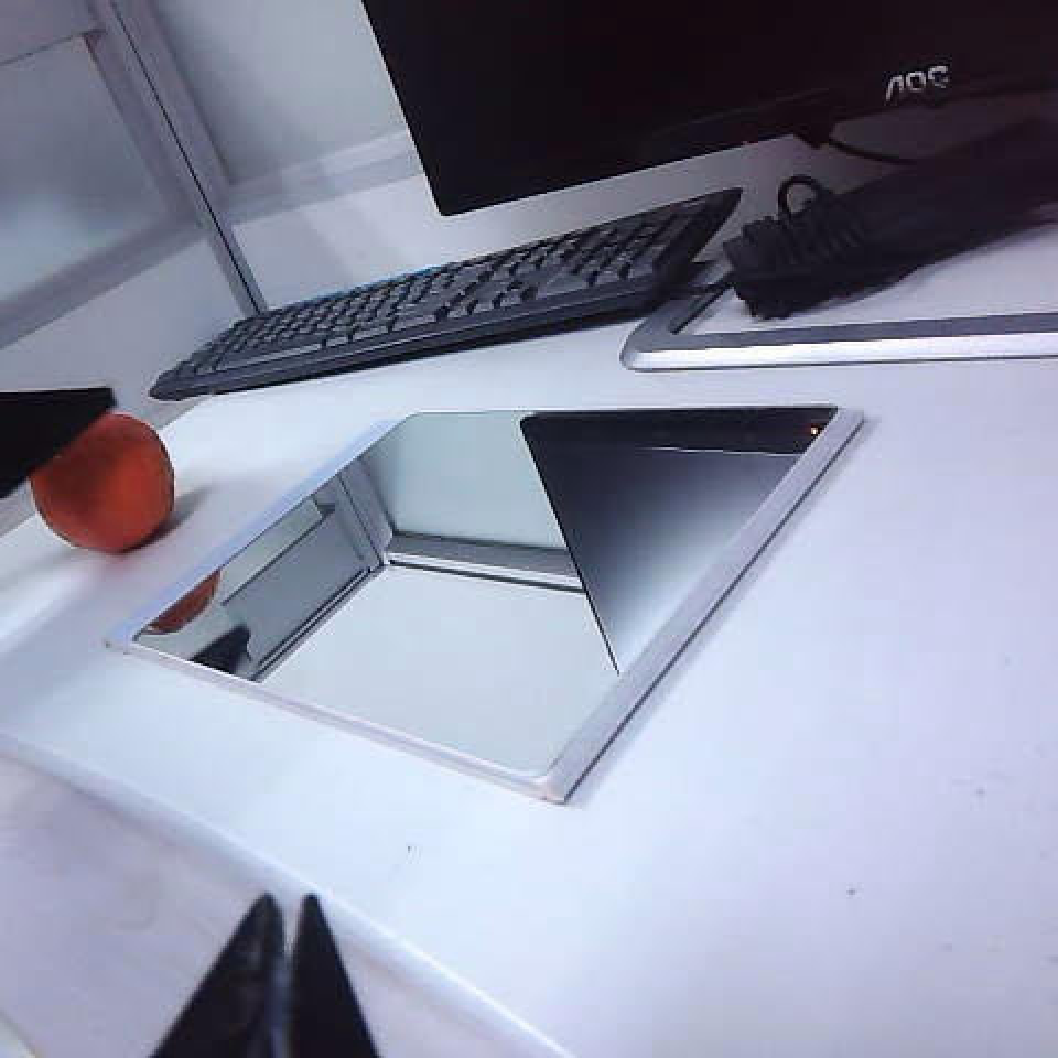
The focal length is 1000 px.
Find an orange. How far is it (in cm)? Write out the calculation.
Position in the image: (100, 483)
Opposite edges: (60, 534), (164, 446)
Apparent size = sqrt((164 - 60)^2 + (534 - 446)^2) = 136 px
Physical size ≈ 7.3 cm
Distance from the camera = focal length * physical size / apparent size = 1000 * 7.3 / 136 = 53.7 cm
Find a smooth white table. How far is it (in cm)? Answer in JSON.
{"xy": [814, 730], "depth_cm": 25.0}
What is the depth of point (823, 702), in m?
0.26
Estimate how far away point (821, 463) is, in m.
0.35
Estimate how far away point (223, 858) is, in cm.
30.9
